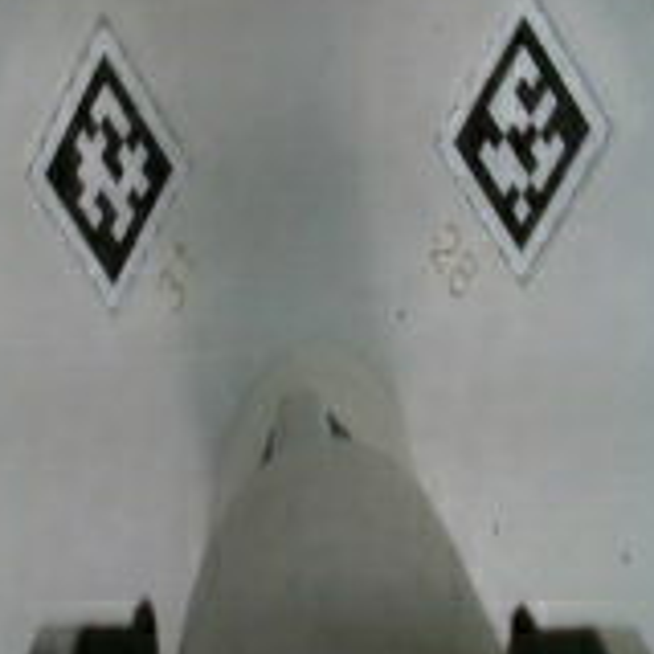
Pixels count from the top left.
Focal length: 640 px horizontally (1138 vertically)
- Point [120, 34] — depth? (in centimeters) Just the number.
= 13.7
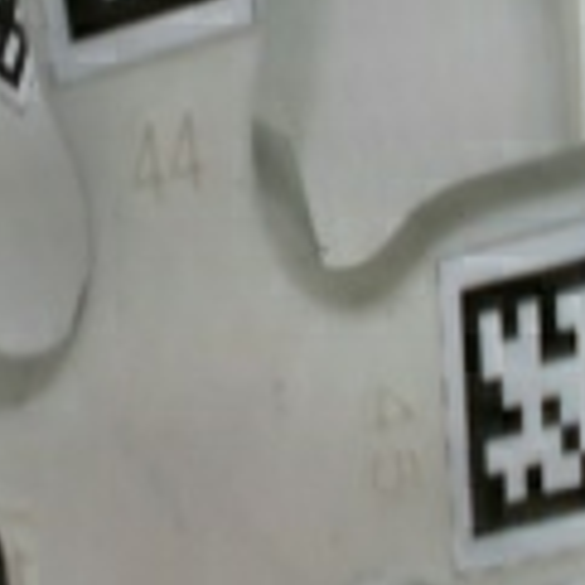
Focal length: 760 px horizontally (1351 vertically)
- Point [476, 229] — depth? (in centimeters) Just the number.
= 9.9
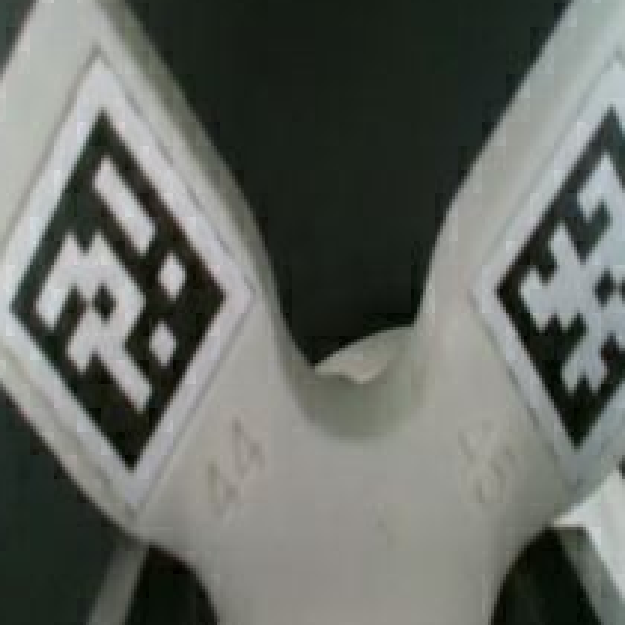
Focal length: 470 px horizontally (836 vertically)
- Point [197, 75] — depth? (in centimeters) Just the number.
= 15.4
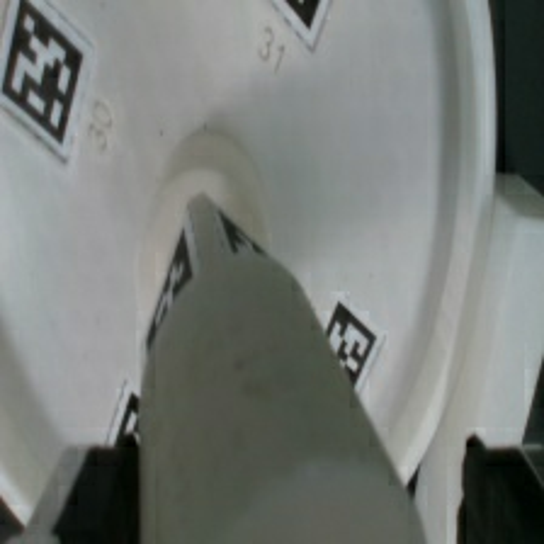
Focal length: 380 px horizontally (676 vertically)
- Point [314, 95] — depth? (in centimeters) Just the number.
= 13.7
